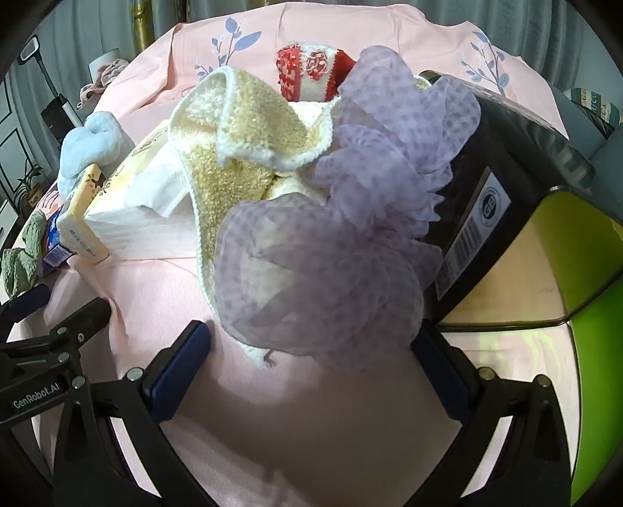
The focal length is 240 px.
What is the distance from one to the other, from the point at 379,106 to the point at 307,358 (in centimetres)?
10.1

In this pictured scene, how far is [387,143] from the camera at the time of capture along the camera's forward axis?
0.067 meters

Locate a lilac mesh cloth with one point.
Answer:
[331, 242]

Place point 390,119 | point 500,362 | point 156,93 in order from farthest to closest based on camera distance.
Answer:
point 156,93 → point 500,362 → point 390,119

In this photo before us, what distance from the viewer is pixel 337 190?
0.232 feet

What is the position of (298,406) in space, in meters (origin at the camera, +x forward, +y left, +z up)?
(0.083, 0.006, -0.061)

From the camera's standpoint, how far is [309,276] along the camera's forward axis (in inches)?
2.62

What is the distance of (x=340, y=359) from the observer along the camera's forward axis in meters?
0.073

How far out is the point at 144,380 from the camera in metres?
0.058

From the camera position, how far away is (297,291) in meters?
0.066

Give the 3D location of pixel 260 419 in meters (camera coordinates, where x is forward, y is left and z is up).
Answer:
(0.079, 0.021, -0.067)

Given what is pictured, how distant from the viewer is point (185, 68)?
37.6 centimetres

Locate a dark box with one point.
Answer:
(506, 187)

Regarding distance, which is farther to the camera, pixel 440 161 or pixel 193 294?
pixel 193 294

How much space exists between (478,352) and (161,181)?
169 mm

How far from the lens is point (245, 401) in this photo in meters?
0.084

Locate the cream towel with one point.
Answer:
(241, 156)

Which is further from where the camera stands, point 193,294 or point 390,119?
point 193,294

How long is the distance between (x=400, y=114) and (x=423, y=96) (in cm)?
1.3

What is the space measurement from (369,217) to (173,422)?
0.117 meters
